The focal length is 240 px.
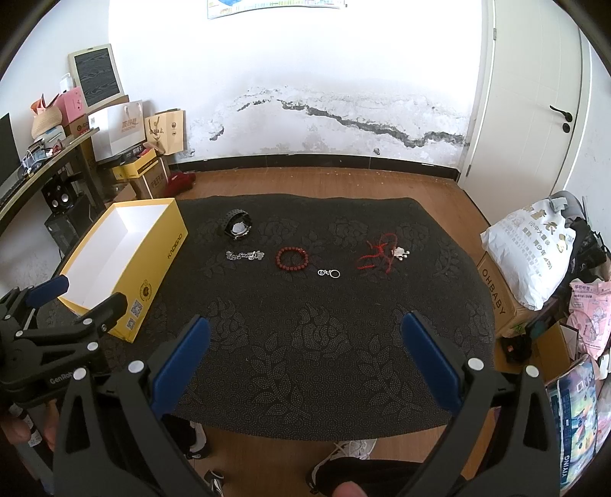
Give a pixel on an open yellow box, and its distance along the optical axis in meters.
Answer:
(160,245), 0.416 meters

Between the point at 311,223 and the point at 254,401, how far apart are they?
0.401 meters

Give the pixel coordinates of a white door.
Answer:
[535, 96]

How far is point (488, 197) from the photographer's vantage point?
1259 mm

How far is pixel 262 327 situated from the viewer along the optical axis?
36.7cm

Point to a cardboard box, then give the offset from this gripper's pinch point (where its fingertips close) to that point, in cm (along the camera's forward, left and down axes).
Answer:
(501, 298), offset (55.3, -77.5, 15.2)

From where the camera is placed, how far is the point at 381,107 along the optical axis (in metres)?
1.360

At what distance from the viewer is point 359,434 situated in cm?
24.2

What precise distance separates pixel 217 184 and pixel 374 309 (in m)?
1.541

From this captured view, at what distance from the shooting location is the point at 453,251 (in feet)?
1.578

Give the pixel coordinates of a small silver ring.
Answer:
(332, 273)

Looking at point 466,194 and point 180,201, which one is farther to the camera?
point 466,194

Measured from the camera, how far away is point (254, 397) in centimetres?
28.4

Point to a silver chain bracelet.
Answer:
(244,255)

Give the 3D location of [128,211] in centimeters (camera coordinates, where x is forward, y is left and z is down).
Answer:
(48.4, 47.4, -10.4)

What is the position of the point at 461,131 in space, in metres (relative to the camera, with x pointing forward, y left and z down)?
(1.372, -1.221, -0.943)

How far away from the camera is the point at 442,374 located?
68 mm

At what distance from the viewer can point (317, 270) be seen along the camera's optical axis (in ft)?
1.483

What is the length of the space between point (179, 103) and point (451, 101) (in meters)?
2.037

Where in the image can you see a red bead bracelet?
(292, 258)

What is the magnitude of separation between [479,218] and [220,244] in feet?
5.391

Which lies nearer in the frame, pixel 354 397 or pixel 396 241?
pixel 354 397

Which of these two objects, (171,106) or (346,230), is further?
(171,106)
